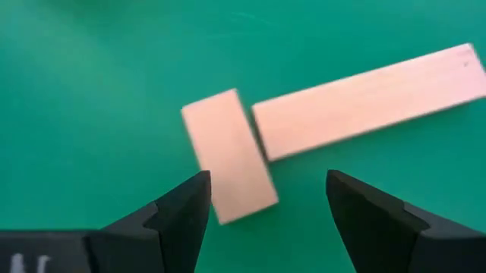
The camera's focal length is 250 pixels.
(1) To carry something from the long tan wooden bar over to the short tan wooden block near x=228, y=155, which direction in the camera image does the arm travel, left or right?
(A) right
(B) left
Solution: B
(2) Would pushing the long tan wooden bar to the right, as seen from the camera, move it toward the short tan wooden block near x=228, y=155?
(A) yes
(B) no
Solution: B
